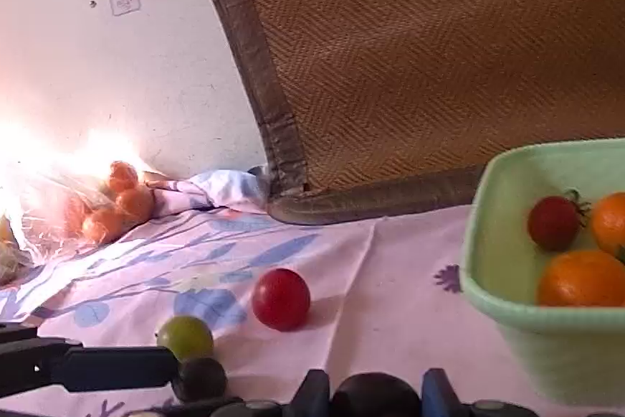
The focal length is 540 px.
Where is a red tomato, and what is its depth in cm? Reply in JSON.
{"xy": [279, 302], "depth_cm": 25.4}
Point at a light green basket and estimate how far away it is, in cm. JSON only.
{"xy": [601, 357], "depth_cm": 15.4}
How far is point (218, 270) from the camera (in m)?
0.341
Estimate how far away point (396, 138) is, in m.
0.444
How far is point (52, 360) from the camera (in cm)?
18.0
